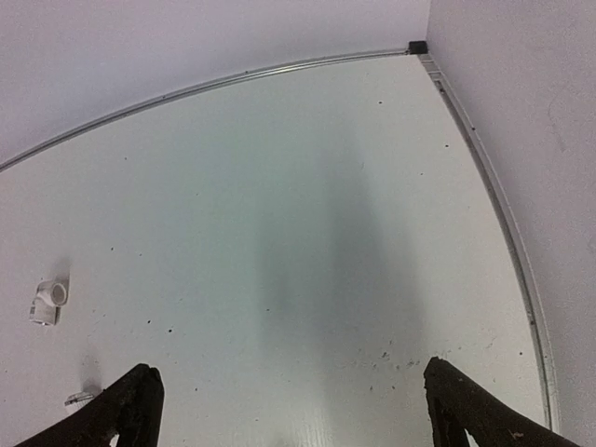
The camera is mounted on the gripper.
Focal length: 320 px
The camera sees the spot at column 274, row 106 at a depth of forty-two centimetres.
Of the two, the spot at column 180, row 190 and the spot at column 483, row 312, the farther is the spot at column 180, row 190.
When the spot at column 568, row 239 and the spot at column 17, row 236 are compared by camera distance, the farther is the spot at column 17, row 236.
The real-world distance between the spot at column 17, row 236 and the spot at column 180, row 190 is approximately thirty-five centimetres.
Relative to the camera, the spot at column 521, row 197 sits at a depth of twenty-eight centimetres.
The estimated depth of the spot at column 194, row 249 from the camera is thirty-five centimetres.
